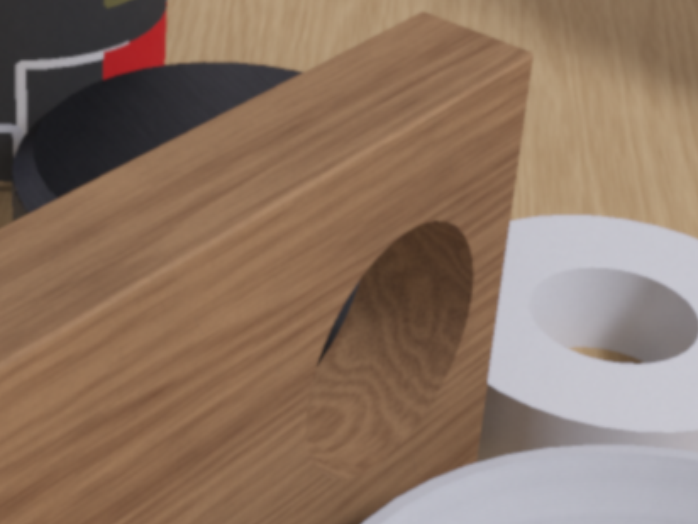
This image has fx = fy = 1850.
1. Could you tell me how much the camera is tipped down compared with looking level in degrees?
33
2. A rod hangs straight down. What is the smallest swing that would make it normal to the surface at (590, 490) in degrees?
69
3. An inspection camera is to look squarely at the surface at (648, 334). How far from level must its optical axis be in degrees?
0
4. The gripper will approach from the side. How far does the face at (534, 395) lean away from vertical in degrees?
89
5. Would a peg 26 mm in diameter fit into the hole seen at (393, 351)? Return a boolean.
True
